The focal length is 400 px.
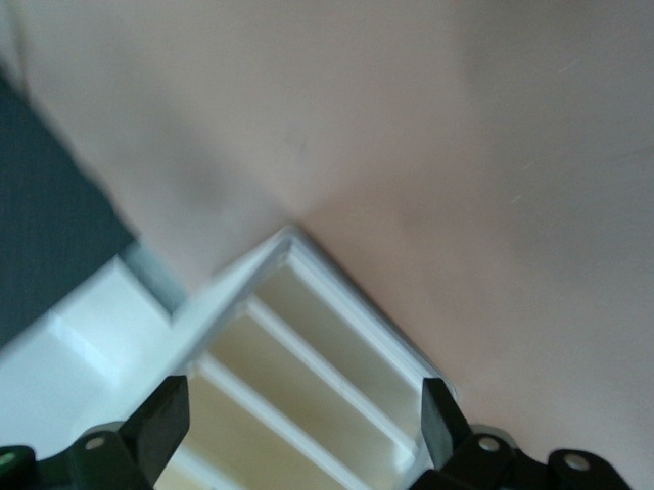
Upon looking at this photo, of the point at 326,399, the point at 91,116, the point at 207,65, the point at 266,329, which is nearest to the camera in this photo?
the point at 207,65

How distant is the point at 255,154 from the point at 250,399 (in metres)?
0.22

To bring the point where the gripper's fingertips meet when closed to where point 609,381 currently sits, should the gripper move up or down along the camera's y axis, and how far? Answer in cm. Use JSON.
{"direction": "down", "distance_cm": 4.4}

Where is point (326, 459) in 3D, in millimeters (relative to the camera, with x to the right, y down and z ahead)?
(-4, 201, 376)

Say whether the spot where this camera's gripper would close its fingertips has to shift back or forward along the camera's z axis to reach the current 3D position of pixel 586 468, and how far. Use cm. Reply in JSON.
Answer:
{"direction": "back", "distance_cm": 7.2}

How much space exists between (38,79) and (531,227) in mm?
626

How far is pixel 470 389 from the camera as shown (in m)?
0.45

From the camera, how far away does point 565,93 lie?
0.20m

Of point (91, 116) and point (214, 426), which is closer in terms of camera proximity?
point (214, 426)

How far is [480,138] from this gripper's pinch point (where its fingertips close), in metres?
0.18

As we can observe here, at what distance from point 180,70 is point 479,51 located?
26.2 cm

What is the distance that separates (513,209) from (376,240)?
130 millimetres

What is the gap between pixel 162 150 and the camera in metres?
0.47

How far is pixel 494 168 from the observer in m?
0.24

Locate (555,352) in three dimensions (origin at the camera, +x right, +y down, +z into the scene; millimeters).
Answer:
(188, 87, 329)

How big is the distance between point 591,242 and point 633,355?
109 mm

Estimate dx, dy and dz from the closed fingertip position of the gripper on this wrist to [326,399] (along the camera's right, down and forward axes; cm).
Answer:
(0.7, 9.2, 24.1)

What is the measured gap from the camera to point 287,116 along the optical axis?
31.4cm

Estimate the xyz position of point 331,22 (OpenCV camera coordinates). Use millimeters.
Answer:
(1, -137, 238)

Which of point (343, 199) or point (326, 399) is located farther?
point (326, 399)

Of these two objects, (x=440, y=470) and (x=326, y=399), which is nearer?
(x=440, y=470)

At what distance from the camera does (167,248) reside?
71.1 centimetres

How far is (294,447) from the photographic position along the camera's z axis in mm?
364

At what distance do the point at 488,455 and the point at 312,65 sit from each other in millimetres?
250

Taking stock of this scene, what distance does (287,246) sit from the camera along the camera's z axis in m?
0.40

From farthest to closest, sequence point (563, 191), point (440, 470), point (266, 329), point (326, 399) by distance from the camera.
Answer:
point (326, 399), point (266, 329), point (563, 191), point (440, 470)

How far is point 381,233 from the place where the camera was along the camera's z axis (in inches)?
13.75
